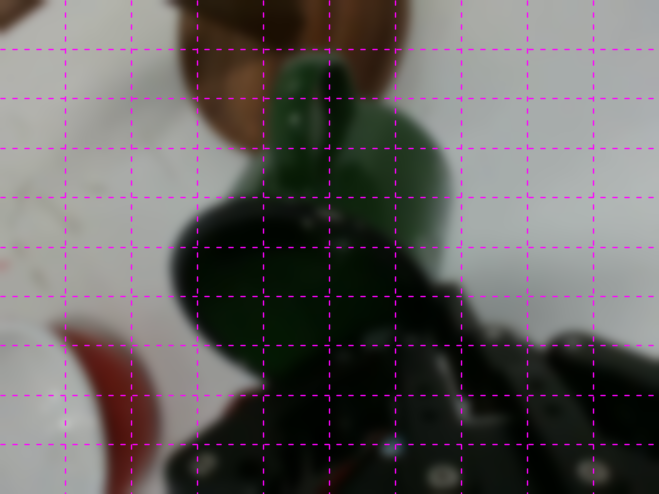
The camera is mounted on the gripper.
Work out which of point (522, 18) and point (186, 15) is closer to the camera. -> Point (522, 18) is nearer the lens.
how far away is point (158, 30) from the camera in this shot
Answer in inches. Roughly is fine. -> Depth: 16 in.
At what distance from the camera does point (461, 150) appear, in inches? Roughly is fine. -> Roughly 12 in.
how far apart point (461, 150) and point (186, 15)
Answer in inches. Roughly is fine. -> The distance is about 7 in.
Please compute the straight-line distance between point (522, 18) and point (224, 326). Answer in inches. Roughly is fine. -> I get 8 in.
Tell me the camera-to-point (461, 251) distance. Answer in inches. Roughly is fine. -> Roughly 12 in.
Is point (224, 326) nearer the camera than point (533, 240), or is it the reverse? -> Point (224, 326) is in front.
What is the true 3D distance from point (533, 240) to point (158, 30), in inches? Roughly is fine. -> Estimated: 11 in.
